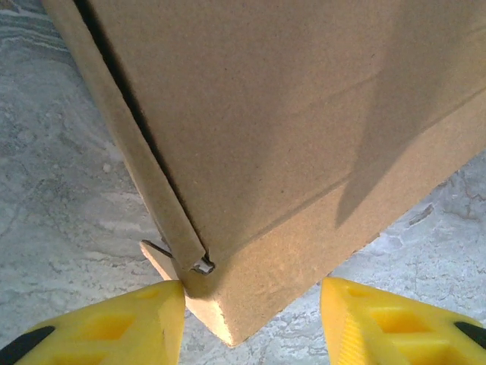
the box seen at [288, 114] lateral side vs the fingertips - Right.
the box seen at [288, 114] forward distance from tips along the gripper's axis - 1.5cm.
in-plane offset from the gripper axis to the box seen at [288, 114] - Right by 1.0cm, then up by 5.3cm.
